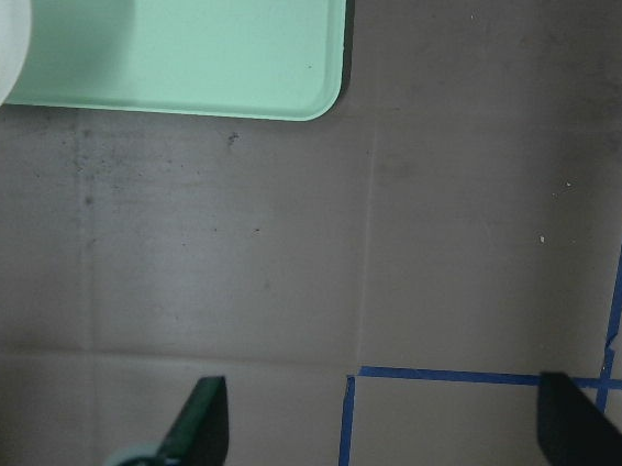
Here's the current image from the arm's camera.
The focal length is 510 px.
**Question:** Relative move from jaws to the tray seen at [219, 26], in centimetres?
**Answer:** 11.4 centimeters to the left; 17.3 centimeters up; 28.4 centimeters forward

